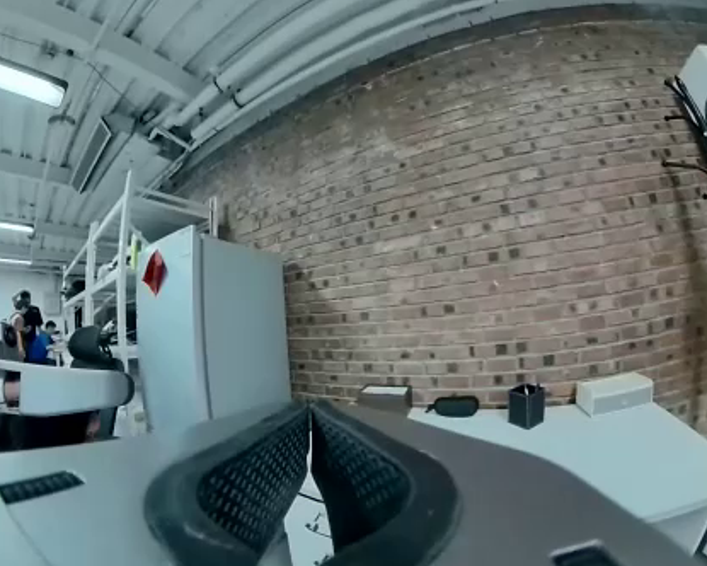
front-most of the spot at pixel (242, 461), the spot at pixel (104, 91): the spot at pixel (242, 461)
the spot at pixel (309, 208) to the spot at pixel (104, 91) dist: 74 inches
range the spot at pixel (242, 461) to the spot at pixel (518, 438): 36 inches
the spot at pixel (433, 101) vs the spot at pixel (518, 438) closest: the spot at pixel (518, 438)
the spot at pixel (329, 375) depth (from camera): 48 inches
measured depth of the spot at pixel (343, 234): 48 inches
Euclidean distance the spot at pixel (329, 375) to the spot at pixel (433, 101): 56 inches
